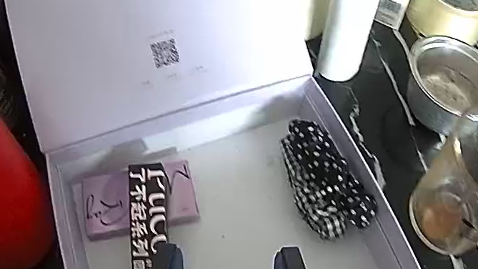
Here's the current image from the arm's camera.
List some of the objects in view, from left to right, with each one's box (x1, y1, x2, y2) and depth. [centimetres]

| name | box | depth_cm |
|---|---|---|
| purple small box | [81, 160, 199, 240] | 33.8 |
| black polka dot cloth | [281, 119, 377, 240] | 31.7 |

